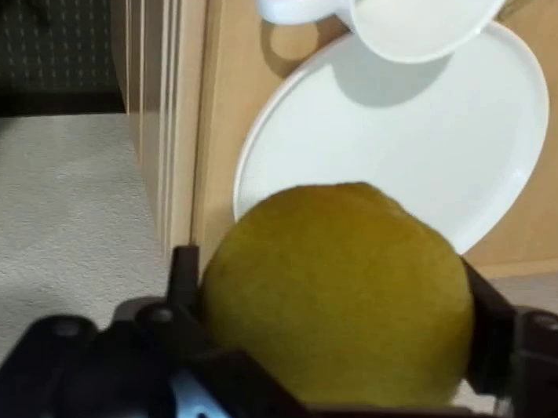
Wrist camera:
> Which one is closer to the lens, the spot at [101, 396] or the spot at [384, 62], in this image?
the spot at [101, 396]
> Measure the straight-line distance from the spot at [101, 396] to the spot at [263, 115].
32.5 cm
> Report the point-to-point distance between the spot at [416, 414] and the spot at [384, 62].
36.7 cm
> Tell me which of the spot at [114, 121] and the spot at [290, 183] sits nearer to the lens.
the spot at [290, 183]
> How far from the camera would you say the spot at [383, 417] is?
9.7 cm
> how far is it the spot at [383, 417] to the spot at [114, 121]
100.6 cm
